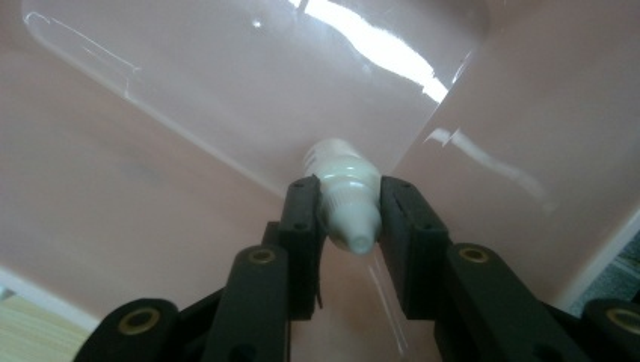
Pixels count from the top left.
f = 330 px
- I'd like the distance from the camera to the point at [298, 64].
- 169mm
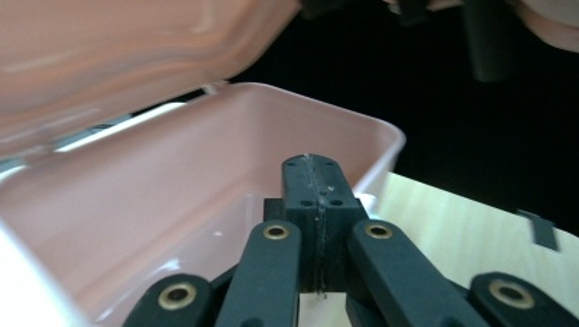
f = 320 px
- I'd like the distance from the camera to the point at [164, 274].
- 261mm
